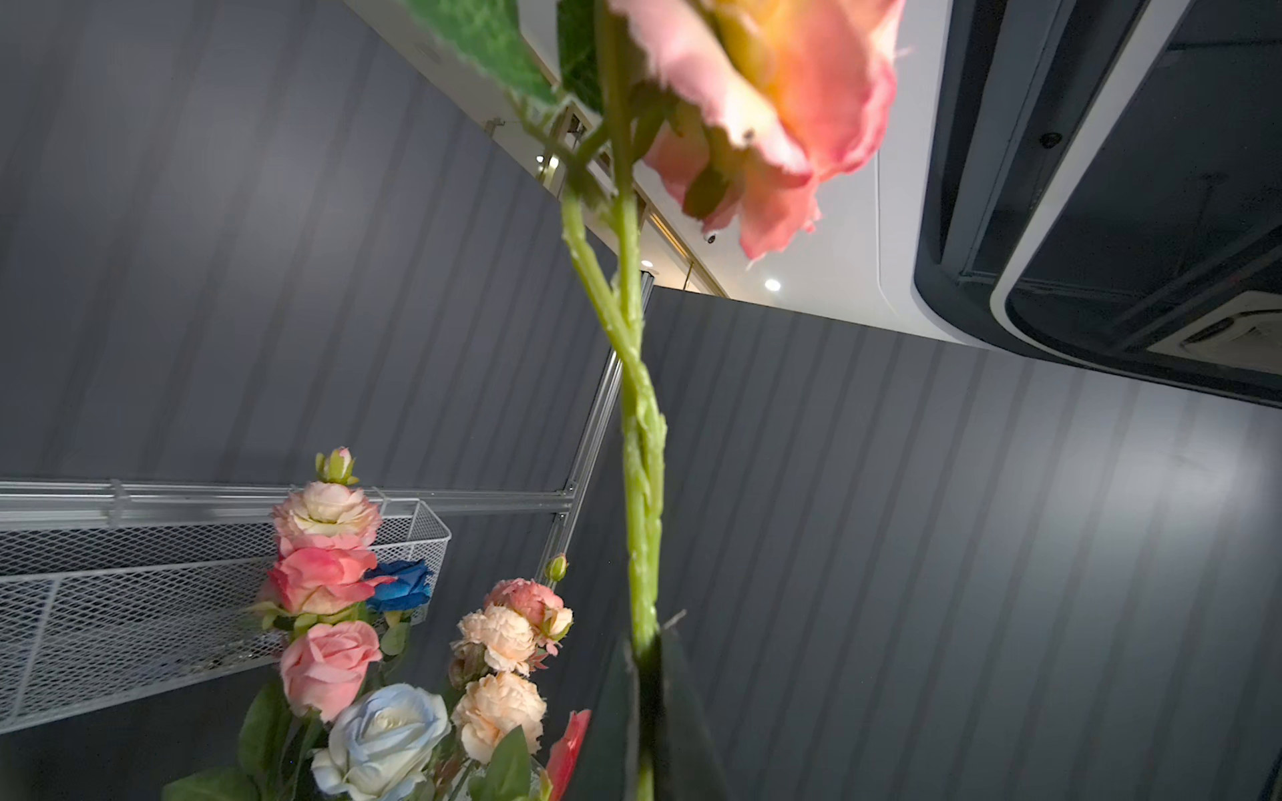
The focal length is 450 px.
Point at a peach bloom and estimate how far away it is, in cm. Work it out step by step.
Pixel: (326, 660)
Edge pixels: (302, 635), (356, 696)
Span in pixels = √((356 - 302)² + (696 - 635)²) = 81 px
Real span ≈ 5.3 cm
Depth = focal length · real span / span in pixels = 450 · 5.3 / 81 = 29.4 cm
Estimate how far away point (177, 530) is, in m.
0.42
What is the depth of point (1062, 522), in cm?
61.0
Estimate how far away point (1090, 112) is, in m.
1.47
